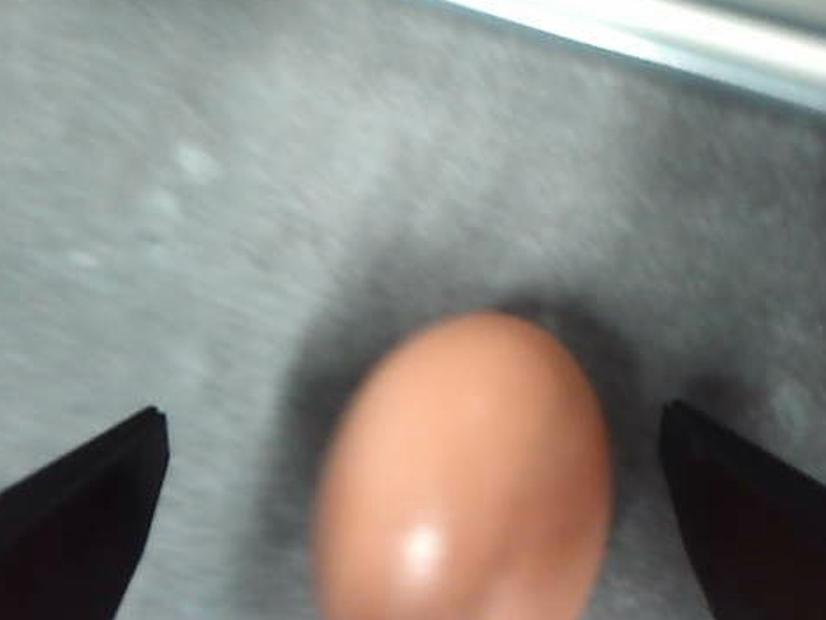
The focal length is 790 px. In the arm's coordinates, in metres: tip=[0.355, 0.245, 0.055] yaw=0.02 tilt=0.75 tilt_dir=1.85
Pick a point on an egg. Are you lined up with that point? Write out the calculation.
Egg: at (462, 488)
Where the gripper would land, going straight down: (420, 429)
Gap right in the image ≈ 0.008 m
Gap up in the image ≈ -0.009 m
Image right, in the arm's axes = (cos(yaw), sin(yaw)) = (cos(0.02), sin(0.02)) = (1.000, 0.020)
Image up, in the arm's axes = (-sin(yaw), cos(yaw)) = (-0.020, 1.000)
Move = gap right × image right + gap up × image up = 0.008 × (1.000, 0.020) + (-0.009) × (-0.020, 1.000) = (0.008, -0.009) m
Goal = tip + move = (0.355, 0.245) + (0.008, -0.009) = (0.363, 0.236) m
Distance to move = √(0.008² + (-0.009)²) = 0.012 m
Lined up (within 0.02 m)? 0.012 < 0.02, so yes
